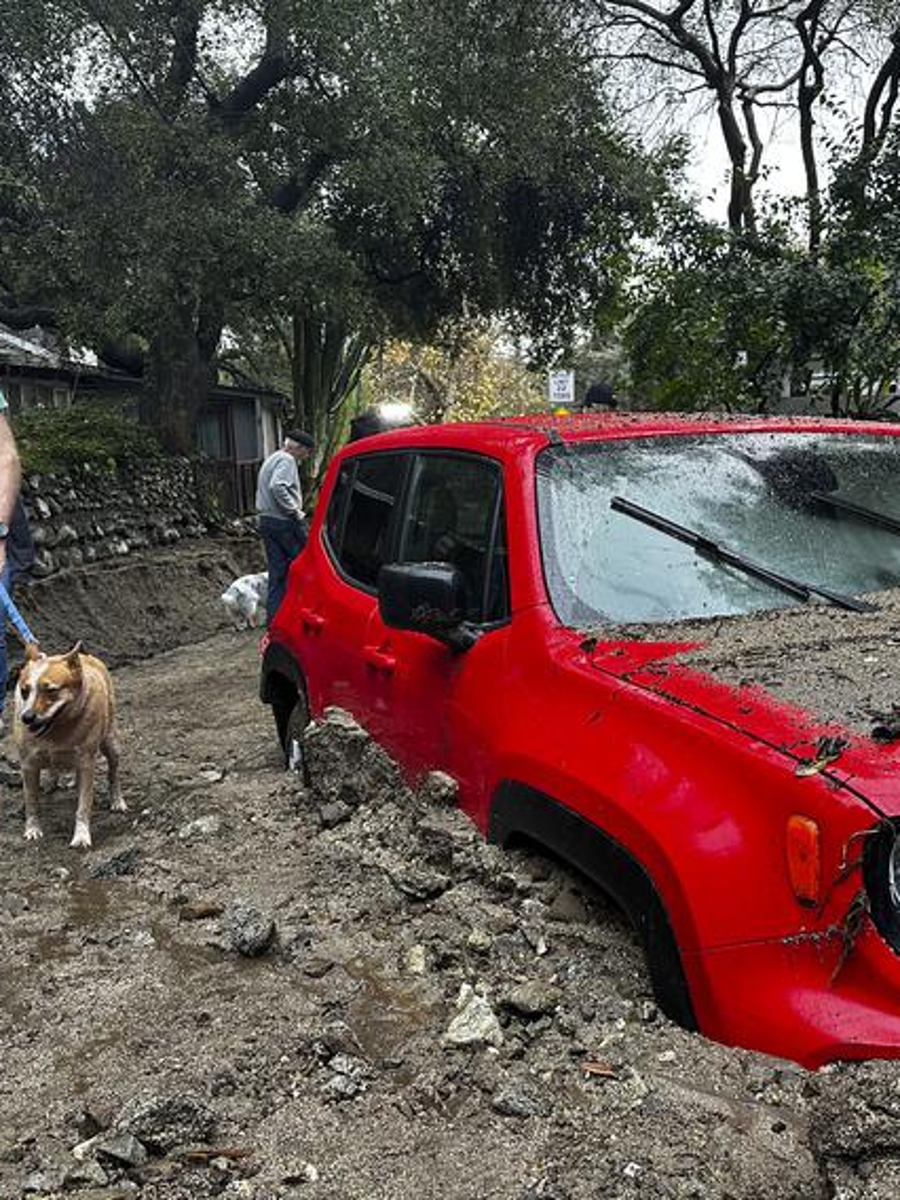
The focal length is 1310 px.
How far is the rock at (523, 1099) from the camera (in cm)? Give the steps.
Edge pixels: (492, 1095), (549, 1109)
Physical size: about 10.6 cm
Size in the image = sqrt((549 - 492)^2 + (1109 - 1095)^2) = 59 px
Distance = focal length * physical size / size in the image = 1310 * 10.6 / 59 = 235.4 cm
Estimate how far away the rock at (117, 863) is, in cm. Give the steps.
Edge pixels: (86, 871), (142, 857)
Physical size: about 19.9 cm
Size in the image = sqrt((142 - 86)^2 + (871 - 857)^2) = 58 px
Distance = focal length * physical size / size in the image = 1310 * 19.9 / 58 = 449.5 cm
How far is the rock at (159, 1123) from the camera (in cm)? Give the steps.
Edge pixels: (117, 1132), (210, 1110)
Physical size: about 17.8 cm
Size in the image = sqrt((210 - 117)^2 + (1132 - 1110)^2) = 96 px
Distance = focal length * physical size / size in the image = 1310 * 17.8 / 96 = 242.9 cm
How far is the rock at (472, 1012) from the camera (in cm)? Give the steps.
Edge pixels: (471, 984), (471, 1047)
Physical size: about 12.7 cm
Size in the image = 1047 - 984 = 63 px
Distance = focal length * physical size / size in the image = 1310 * 12.7 / 63 = 264.1 cm
